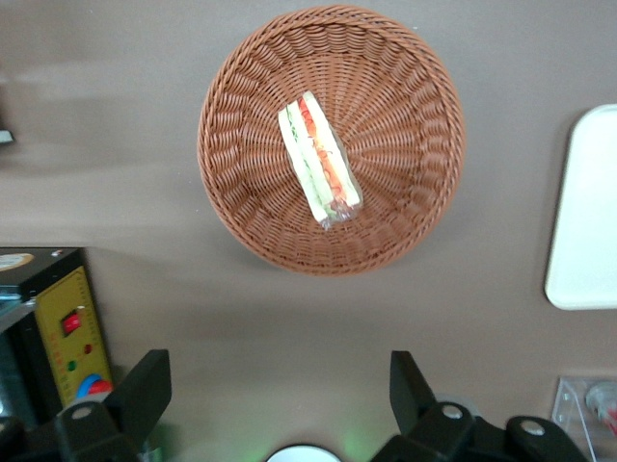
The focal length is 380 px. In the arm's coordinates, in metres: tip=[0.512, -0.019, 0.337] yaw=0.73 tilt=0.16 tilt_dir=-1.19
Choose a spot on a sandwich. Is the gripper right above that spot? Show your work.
Sandwich: pixel (320, 159)
Spot straight below the gripper: (314, 195)
Gap right in the image ≈ 0.010 m
Gap up in the image ≈ 0.057 m
Image right, in the arm's axes = (cos(yaw), sin(yaw)) = (cos(0.73), sin(0.73)) = (0.745, 0.667)
Image up, in the arm's axes = (-sin(yaw), cos(yaw)) = (-0.667, 0.745)
Move = gap right × image right + gap up × image up = 0.010 × (0.745, 0.667) + 0.057 × (-0.667, 0.745) = (-0.031, 0.049) m
New position = tip + move = (0.512, -0.019) + (-0.031, 0.049) = (0.481, 0.030) m
Distance to move = √((-0.031)² + 0.049²) = 0.058 m
Lined up (within 0.02 m)? 0.058 ≥ 0.02, so no
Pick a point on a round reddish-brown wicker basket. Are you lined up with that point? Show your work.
Round reddish-brown wicker basket: pixel (242, 192)
Spot straight below the gripper: (314, 195)
Gap right in the image ≈ -0.088 m
Gap up in the image ≈ 0.008 m
Image right, in the arm's axes = (cos(yaw), sin(yaw)) = (cos(0.73), sin(0.73)) = (0.745, 0.667)
Image up, in the arm's axes = (-sin(yaw), cos(yaw)) = (-0.667, 0.745)
Move = gap right × image right + gap up × image up = -0.088 × (0.745, 0.667) + 0.008 × (-0.667, 0.745) = (-0.071, -0.053) m
New position = tip + move = (0.512, -0.019) + (-0.071, -0.053) = (0.441, -0.072) m
Distance to move = √((-0.071)² + (-0.053)²) = 0.089 m
Lined up (within 0.02 m)? 0.089 ≥ 0.02, so no
